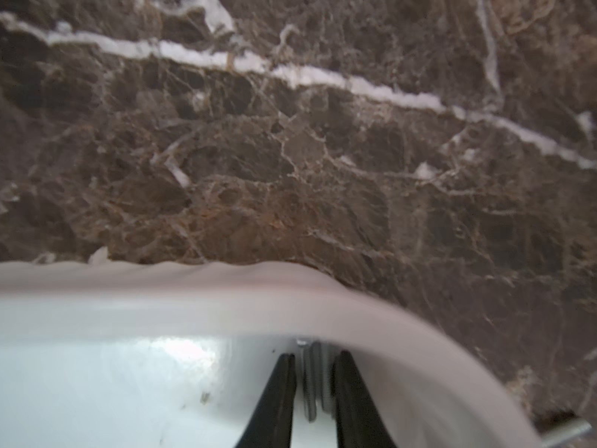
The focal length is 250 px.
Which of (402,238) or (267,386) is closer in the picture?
(267,386)

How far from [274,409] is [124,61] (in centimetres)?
11.6

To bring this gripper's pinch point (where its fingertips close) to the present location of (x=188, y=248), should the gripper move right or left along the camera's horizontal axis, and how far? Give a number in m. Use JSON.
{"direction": "left", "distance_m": 0.047}

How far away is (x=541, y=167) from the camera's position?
0.322 ft

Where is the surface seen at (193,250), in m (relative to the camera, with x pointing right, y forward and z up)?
(-0.039, 0.097, -0.009)

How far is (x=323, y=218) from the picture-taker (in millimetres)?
97

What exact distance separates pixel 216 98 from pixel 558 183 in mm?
141

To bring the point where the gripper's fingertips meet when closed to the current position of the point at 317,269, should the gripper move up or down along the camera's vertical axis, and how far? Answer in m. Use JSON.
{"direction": "up", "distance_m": 0.034}

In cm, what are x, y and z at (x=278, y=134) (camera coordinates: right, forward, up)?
(-0.7, 9.5, 3.1)

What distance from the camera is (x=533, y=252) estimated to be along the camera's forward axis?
10.0cm

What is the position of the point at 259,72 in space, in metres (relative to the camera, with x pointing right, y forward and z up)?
(-0.014, 0.093, 0.052)

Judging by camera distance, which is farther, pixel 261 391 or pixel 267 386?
pixel 261 391

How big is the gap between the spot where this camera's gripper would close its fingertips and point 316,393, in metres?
0.011

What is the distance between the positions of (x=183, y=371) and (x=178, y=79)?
0.329ft

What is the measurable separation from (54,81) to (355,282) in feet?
0.416

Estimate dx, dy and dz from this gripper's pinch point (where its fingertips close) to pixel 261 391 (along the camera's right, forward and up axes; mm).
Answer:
(-20, 4, -10)

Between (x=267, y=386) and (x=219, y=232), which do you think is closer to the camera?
(x=267, y=386)

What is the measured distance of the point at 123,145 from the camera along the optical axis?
9.4cm

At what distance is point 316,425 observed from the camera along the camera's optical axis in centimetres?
9.9

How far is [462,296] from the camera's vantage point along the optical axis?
0.331 feet

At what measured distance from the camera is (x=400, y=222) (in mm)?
98

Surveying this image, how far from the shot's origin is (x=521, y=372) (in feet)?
0.340

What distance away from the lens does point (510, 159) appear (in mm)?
98

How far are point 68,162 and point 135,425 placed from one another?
9.3 centimetres

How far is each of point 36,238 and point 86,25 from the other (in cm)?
7.2
